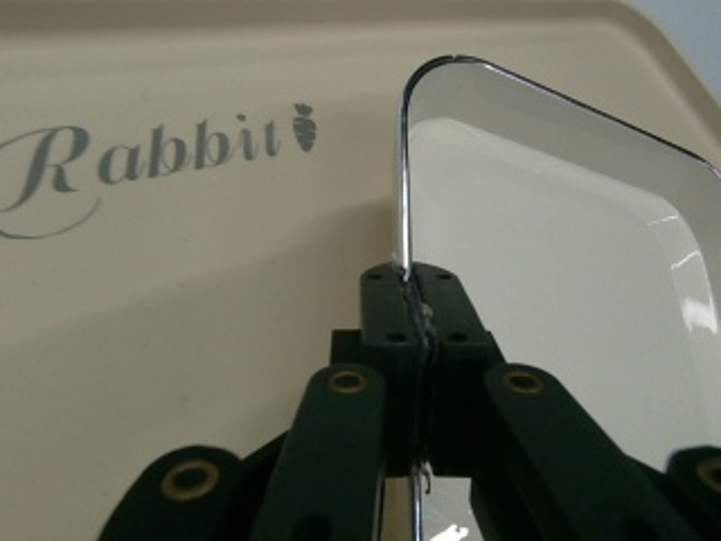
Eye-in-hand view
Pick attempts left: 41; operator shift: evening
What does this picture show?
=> A black gripper is holding the rim of a whitish dish over a beige tray with the word "Rabbit" and a small carrot printed on it.
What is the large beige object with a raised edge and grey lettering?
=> It is a tray.
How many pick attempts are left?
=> 41 pick attempts
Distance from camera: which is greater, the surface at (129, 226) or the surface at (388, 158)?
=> surface at (388, 158)
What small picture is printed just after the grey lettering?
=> A carrot
